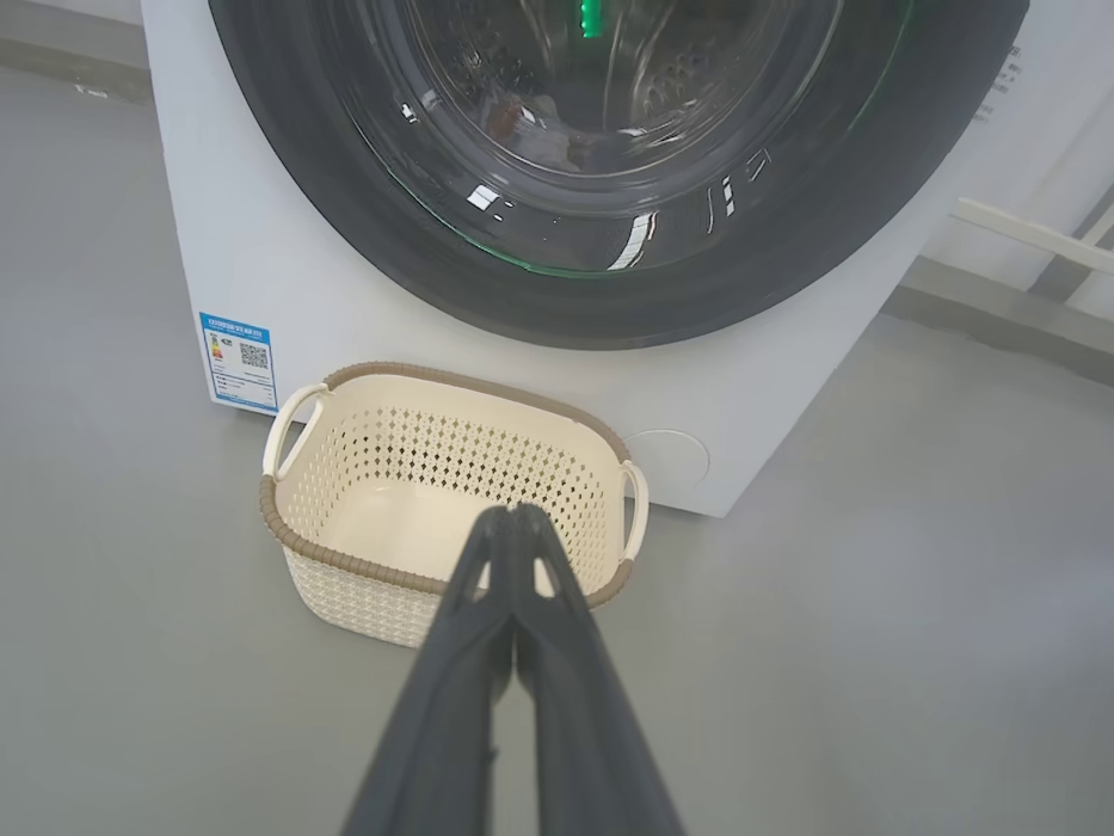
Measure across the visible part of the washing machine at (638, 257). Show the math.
Actual size ≈ 58.1 cm
Edges: (183, 257), (912, 257)
Size in pixels = 912 − 183 = 729 px
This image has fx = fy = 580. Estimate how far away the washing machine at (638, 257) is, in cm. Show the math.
Distance = focal length × actual size / size in pixels = 580 × 58.1 / 729 = 46.2 cm
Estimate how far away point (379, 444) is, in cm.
56.8
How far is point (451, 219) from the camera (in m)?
0.418
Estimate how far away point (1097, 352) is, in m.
1.244
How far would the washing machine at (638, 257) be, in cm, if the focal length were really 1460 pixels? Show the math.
Distance = focal length × actual size / size in pixels = 1460 × 58.1 / 729 = 116.4 cm
